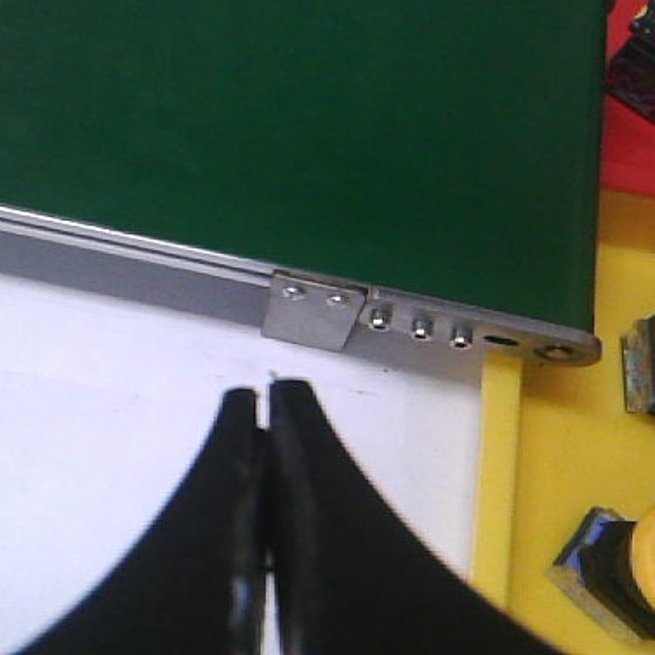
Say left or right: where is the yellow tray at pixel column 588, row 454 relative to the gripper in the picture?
Right.

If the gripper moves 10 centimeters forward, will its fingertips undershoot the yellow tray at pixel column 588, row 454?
Yes.

